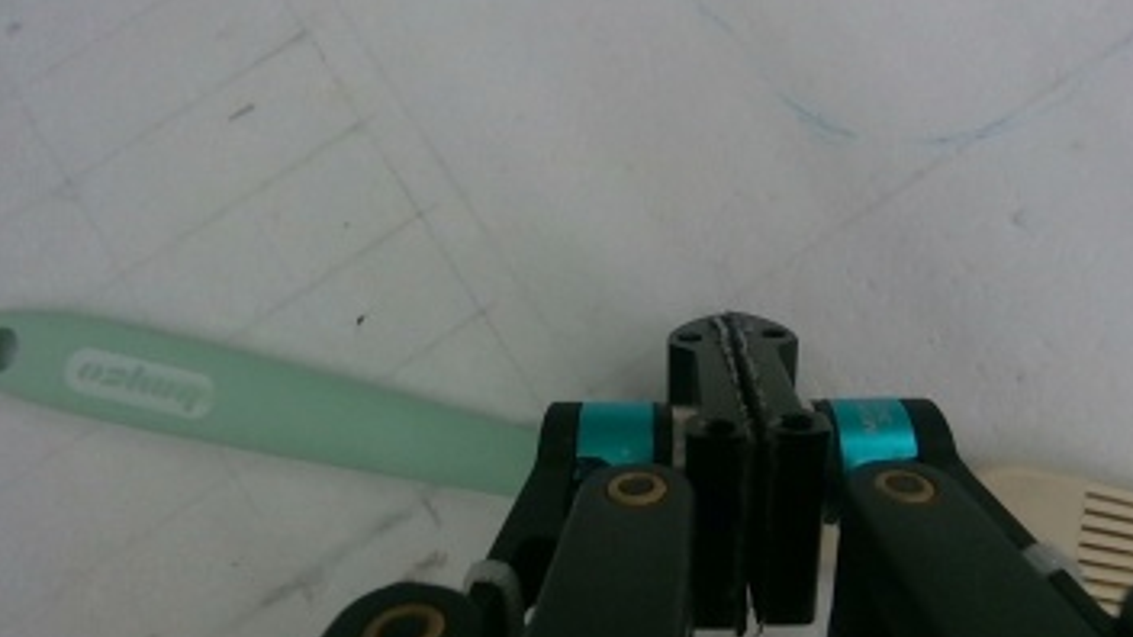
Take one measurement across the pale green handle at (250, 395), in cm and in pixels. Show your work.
True size ≈ 1.4 cm
Edges: (240, 446), (259, 358)
Size in pixels = sqrt((259 - 240)^2 + (446 - 358)^2) = 90 px
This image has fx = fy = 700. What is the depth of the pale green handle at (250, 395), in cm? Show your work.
Distance from the camera = focal length * true size / size in pixels = 700 * 1.4 / 90 = 10.9 cm
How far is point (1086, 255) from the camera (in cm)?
11.2
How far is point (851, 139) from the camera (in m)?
0.12
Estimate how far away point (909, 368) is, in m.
0.11
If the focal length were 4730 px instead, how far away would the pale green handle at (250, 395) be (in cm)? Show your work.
Distance from the camera = focal length * true size / size in pixels = 4730 * 1.4 / 90 = 73.6 cm
